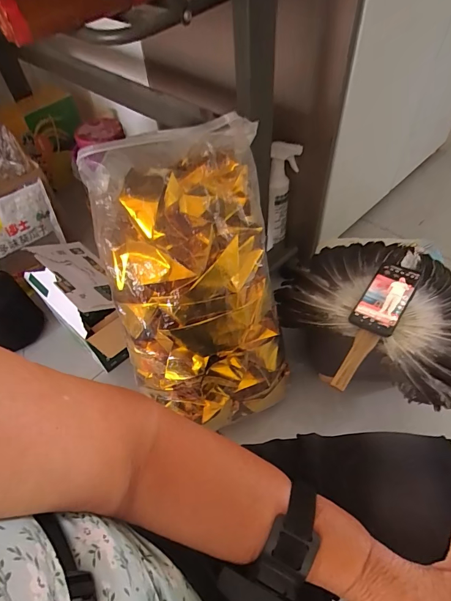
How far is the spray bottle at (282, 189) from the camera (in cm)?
87.3
